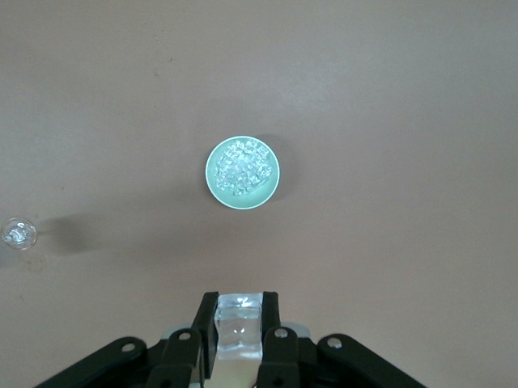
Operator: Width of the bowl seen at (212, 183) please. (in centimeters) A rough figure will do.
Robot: Roughly 14 centimeters.
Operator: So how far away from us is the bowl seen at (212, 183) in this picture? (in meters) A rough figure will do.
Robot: Roughly 0.59 meters.
